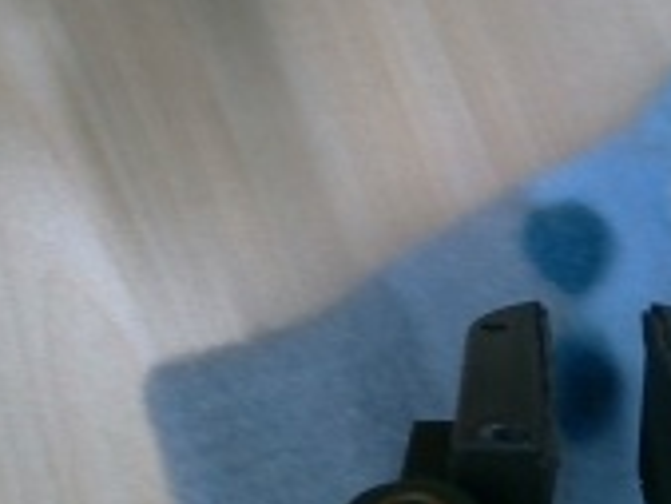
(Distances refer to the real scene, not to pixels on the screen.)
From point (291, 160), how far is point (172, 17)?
3.4 centimetres

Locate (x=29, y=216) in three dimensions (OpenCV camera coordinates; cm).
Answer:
(-5.2, -0.6, 16.5)

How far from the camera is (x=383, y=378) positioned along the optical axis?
0.130 meters

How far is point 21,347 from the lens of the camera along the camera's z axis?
16.1cm

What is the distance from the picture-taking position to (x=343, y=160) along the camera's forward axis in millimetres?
156

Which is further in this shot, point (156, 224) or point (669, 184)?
point (156, 224)

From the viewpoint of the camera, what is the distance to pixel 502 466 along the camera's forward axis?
0.240 feet

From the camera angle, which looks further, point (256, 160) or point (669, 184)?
point (256, 160)

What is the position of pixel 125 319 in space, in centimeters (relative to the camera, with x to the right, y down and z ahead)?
(-3.5, 1.2, 15.8)

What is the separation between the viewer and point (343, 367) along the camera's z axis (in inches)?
5.30

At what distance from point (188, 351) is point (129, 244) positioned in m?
0.022

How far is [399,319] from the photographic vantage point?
14.2 cm

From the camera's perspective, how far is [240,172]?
0.159 metres

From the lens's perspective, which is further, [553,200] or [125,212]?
[125,212]

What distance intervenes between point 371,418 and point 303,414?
0.037 ft

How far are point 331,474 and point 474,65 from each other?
0.248ft

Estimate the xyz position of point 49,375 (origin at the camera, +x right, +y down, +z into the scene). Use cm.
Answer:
(-4.8, 2.2, 15.9)

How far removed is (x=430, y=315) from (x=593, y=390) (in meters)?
0.030

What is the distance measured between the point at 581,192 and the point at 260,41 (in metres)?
0.065

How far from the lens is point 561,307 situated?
0.420 ft

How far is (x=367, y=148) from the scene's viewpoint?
156 mm
